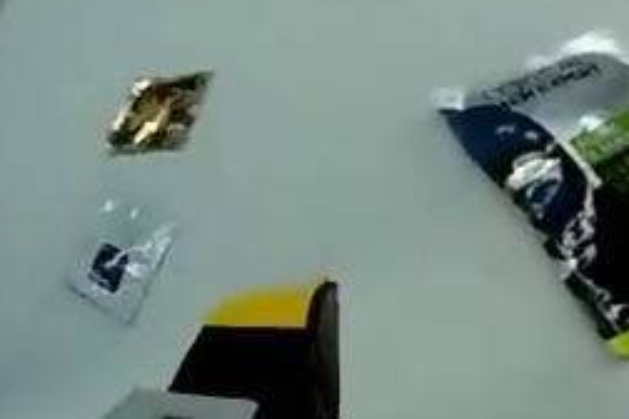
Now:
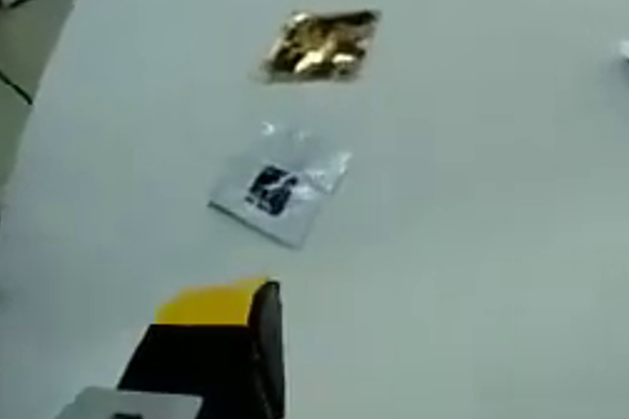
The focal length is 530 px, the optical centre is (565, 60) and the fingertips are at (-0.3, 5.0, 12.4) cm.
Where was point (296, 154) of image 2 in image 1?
[129, 230]
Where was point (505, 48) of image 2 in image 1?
[324, 104]
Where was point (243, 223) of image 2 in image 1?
[88, 301]
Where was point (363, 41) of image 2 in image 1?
[194, 106]
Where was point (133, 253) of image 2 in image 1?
[8, 332]
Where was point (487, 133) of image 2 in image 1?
[296, 201]
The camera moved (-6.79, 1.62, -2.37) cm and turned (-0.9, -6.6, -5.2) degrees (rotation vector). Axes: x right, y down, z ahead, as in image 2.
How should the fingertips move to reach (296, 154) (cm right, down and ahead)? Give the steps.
Match in image 1: (129, 230)
Lens distortion: too large to triangulate
Depth ≈ 23.5 cm
Right of the camera ≈ -13.3 cm
Down from the camera ≈ 4.6 cm
Offset = (right, down, depth) - fingertips = (-13.3, 4.6, 23.5) - (-0.3, 5.0, 12.4) = (-13.0, -0.4, 11.1) cm
Between the fingers? no
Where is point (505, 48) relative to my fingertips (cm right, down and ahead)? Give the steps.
Match in image 1: (324, 104)
Lens distortion: too large to triangulate
Depth ≈ 29.9 cm
Right of the camera = (x - centre x) · depth / focal length = (505 - 565) · 29.9 / 530 = -3.4 cm
Down from the camera = (y - centre y) · depth / focal length = (48 - 60) · 29.9 / 530 = -0.7 cm
Offset = (right, down, depth) - fingertips = (-3.4, -0.7, 29.9) - (-0.3, 5.0, 12.4) = (-3.1, -5.7, 17.5) cm
Between the fingers? no
